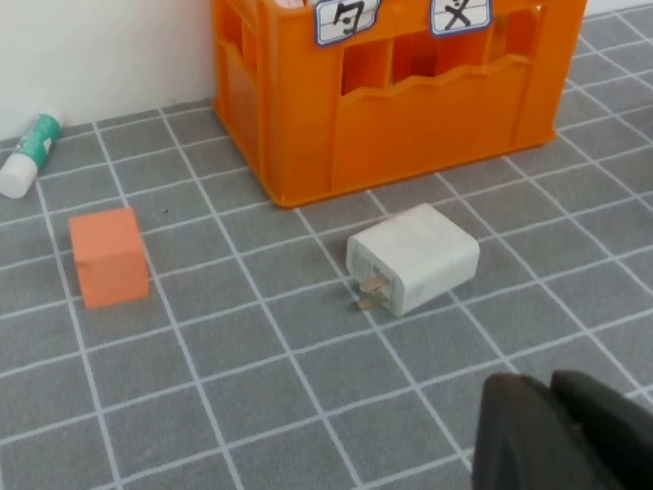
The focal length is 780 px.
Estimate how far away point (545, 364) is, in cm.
39.0
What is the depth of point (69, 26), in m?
0.528
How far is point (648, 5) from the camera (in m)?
0.698
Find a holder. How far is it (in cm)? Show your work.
Location: (394, 52)
Endpoints: (215, 64), (578, 35)
Size in the image = √((578 − 215)² + (64 − 35)²) = 364 px
Physical size ≈ 22.7 cm
Depth = focal length × physical size / size in the image = 780 × 22.7 / 364 = 48.6 cm
